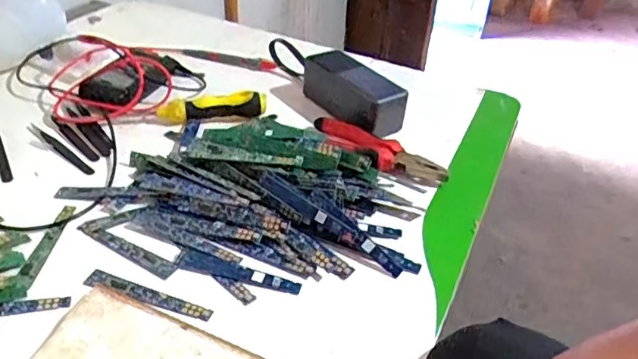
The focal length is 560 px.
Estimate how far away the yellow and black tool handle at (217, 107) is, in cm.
61.1
